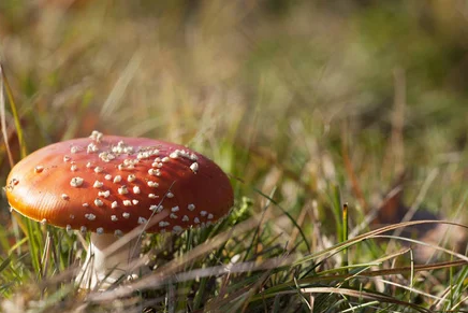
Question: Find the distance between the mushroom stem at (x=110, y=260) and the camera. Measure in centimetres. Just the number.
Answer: 50.4

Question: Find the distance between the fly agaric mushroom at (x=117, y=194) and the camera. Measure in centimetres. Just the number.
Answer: 43.7

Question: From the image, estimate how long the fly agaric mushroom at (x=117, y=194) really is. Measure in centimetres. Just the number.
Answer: 11.2

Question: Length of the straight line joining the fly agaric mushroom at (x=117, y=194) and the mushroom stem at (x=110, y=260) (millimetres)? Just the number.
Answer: 77

